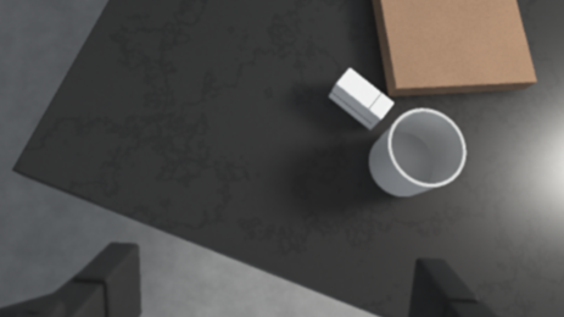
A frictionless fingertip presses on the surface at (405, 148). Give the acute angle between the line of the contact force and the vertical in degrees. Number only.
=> 0
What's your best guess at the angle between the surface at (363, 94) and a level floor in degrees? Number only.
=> 1
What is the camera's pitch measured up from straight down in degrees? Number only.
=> 18
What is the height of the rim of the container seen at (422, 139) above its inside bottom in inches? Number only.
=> 2.1
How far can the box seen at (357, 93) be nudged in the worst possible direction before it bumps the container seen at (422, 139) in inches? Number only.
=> 0.5
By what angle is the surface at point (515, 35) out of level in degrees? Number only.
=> 0
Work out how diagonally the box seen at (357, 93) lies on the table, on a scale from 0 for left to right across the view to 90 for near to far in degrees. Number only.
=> 38
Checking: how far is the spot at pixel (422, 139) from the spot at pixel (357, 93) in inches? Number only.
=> 3.5
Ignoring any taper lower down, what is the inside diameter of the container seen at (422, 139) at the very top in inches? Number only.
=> 2.8
